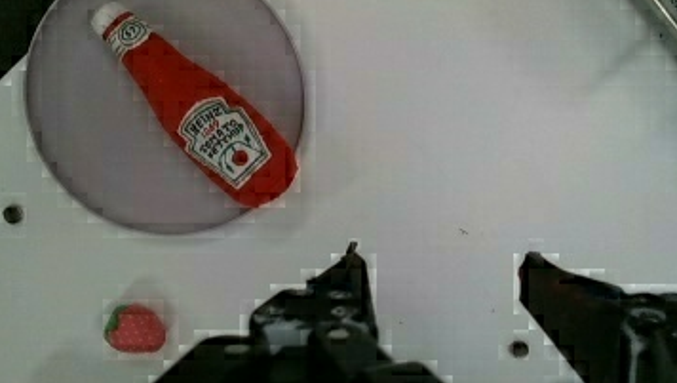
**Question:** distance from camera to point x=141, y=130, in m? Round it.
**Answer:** Close to 0.50 m.

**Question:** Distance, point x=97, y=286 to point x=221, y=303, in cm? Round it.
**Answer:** It's about 11 cm.

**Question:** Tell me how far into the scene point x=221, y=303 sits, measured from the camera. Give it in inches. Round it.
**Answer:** 20 in or so.

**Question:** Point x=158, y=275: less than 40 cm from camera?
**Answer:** no

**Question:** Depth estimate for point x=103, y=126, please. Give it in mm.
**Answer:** 502 mm, roughly.

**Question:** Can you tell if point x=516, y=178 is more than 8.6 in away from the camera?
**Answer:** yes

